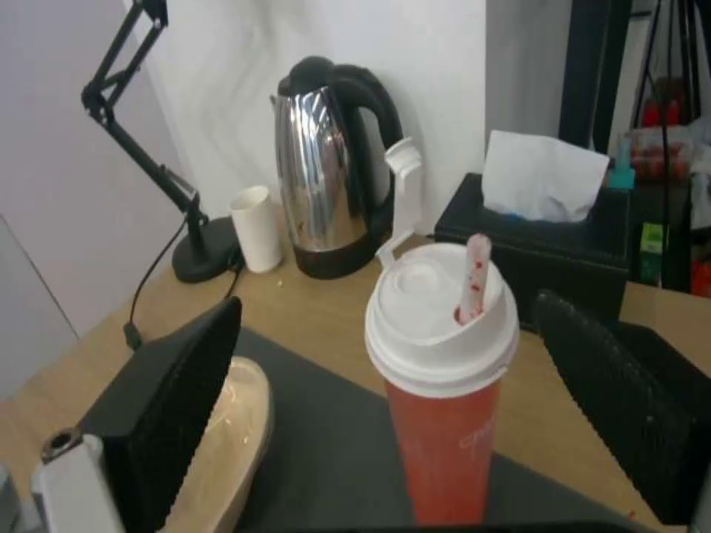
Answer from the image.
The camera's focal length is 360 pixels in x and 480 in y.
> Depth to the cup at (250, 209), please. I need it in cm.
57.6 cm
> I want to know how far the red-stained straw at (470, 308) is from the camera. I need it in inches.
7.2 in
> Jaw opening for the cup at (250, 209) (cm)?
6.5 cm
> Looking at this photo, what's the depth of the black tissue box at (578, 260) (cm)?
37.0 cm
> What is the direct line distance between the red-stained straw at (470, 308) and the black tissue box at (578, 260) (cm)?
25.5 cm
